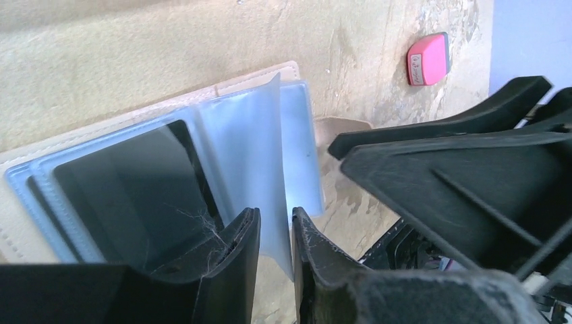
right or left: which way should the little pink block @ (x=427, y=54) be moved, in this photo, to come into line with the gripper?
Left
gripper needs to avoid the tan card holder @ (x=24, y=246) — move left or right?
Right
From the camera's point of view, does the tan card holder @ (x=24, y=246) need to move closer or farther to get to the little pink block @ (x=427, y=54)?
Farther
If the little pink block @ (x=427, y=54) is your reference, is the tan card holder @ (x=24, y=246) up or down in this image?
Down
